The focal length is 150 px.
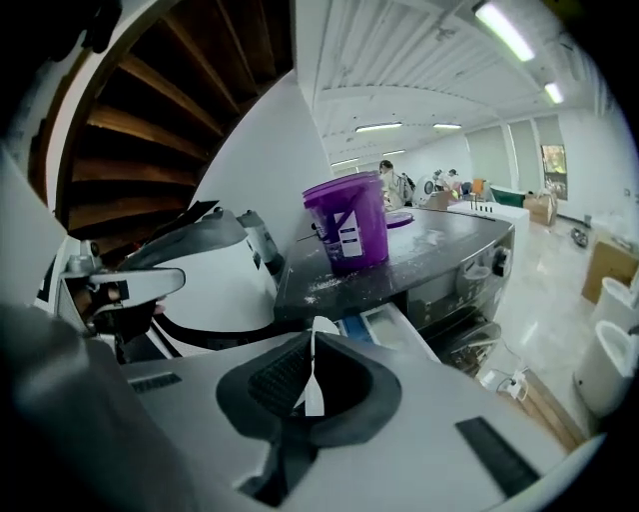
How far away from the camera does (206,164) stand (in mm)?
1131

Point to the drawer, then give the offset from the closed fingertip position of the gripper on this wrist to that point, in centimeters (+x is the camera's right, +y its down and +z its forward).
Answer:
(390, 329), offset (12.1, 5.3, 9.6)

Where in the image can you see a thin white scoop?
[311, 374]

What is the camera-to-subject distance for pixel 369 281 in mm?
230

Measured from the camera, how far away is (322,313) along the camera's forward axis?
0.206 m

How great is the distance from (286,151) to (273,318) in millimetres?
1499

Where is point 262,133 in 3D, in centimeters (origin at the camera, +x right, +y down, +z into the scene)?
(-51.9, -122.3, 116.8)

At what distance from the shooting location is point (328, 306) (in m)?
0.208

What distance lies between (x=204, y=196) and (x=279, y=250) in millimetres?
979

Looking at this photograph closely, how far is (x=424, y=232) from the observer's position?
1.064 feet

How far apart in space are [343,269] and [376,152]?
597.0cm

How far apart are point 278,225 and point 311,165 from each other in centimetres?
70.1

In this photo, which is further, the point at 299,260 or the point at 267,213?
the point at 267,213

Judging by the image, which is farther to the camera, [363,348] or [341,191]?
[341,191]

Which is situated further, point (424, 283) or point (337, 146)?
point (337, 146)

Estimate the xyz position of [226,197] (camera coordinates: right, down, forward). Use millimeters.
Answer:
(-899, -625, 1326)

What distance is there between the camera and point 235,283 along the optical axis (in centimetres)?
39.7

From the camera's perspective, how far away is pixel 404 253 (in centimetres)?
27.0

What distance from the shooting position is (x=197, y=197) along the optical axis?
1252 mm
